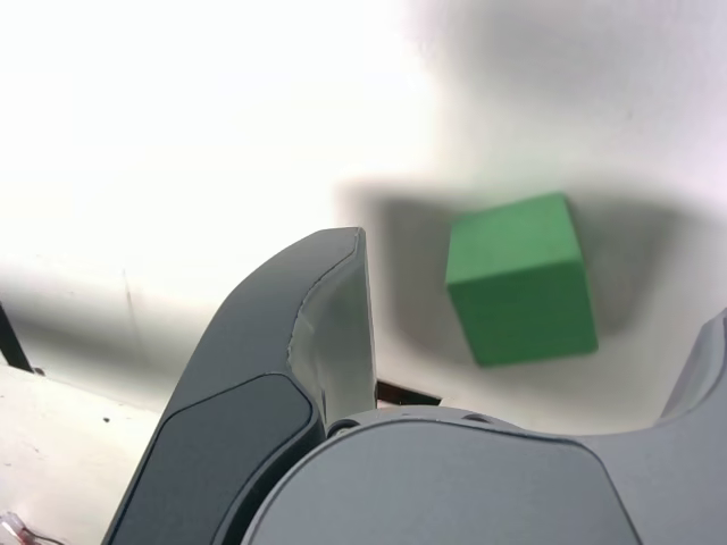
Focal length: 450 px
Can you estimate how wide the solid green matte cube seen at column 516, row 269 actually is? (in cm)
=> About 3.9cm.
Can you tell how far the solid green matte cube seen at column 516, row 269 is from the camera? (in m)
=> It's 0.130m away.
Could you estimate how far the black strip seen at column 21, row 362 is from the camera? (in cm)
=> It's about 31.0cm away.
